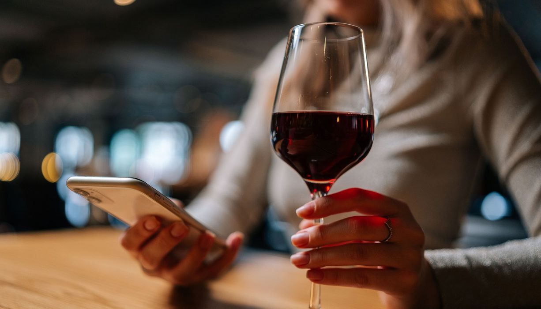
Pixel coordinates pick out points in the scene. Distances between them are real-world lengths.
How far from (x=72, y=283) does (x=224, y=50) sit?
6811 mm

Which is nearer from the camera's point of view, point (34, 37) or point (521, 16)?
point (521, 16)

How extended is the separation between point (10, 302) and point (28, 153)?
11.8 metres

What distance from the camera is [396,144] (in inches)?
39.4

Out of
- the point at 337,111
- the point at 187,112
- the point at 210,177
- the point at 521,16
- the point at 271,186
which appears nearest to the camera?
the point at 337,111

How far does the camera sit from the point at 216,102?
416 inches

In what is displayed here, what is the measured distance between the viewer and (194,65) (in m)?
8.23

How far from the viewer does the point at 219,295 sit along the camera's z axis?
0.71 meters

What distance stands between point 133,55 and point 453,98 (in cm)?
722

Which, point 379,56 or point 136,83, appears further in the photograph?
point 136,83

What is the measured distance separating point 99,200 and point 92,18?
558cm

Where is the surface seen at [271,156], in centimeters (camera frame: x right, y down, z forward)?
(0, 0, 127)

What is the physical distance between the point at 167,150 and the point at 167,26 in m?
7.63

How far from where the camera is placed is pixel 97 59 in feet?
24.6

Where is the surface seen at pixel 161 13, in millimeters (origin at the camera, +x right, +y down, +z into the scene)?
(-1305, -1686, 5371)

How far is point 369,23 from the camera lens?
3.81 ft

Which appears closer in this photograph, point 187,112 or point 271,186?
point 271,186

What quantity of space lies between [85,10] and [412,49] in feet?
17.4

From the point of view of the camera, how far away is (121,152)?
13398mm

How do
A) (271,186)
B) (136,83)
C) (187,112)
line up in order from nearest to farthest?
1. (271,186)
2. (136,83)
3. (187,112)

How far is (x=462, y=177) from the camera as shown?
1013mm

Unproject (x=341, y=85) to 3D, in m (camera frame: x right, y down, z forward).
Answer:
(0.09, -0.08, 0.54)

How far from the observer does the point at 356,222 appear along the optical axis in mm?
510
